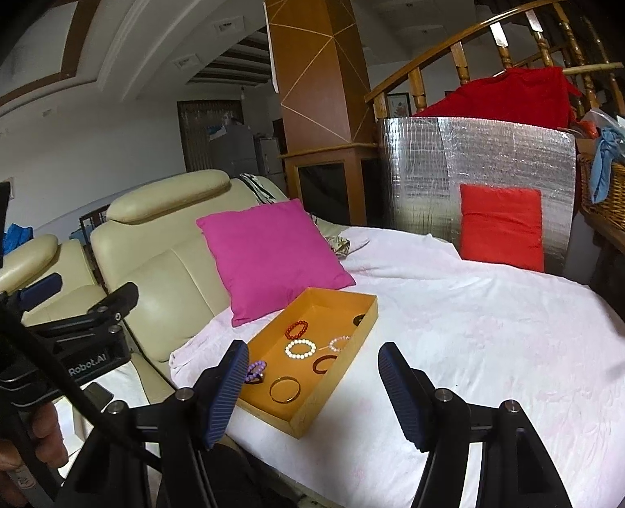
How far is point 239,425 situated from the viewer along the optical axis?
15.23 inches

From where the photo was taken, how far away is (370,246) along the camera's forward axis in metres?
0.898

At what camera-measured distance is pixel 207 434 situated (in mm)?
67

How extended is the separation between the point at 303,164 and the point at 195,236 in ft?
2.241

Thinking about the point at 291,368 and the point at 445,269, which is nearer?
the point at 291,368

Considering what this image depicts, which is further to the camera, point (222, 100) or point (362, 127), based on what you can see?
point (222, 100)

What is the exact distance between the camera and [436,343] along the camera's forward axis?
18.67 inches

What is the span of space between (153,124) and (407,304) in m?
4.606

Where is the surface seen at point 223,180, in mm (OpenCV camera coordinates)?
(-368, -313, 972)

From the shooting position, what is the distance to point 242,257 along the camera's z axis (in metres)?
0.699

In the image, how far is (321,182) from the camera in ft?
4.041

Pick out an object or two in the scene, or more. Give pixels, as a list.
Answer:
- wicker basket (610, 194)
- pink bead bracelet (340, 343)
- dark red bangle (323, 363)

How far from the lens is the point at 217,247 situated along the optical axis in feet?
2.346

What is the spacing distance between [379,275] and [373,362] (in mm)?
406

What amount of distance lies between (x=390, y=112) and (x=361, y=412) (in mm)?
1373

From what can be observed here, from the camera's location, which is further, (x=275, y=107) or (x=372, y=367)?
(x=275, y=107)

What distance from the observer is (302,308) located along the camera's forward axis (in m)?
0.659

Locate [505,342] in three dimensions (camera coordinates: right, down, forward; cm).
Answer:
(43.1, 18.4, 41.1)
